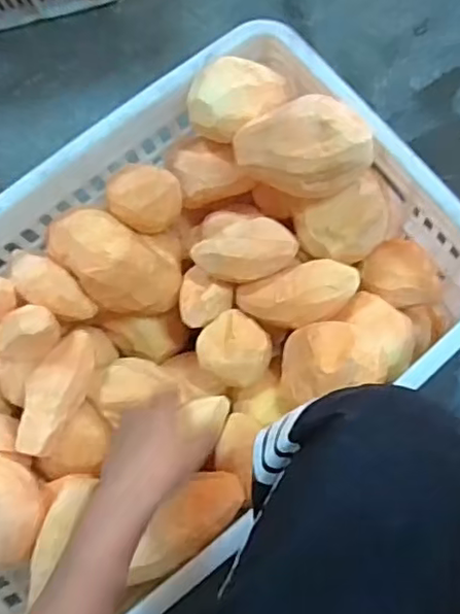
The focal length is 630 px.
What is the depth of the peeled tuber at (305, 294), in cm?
60.8
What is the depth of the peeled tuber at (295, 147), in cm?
55.4
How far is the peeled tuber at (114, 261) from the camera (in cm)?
60.7
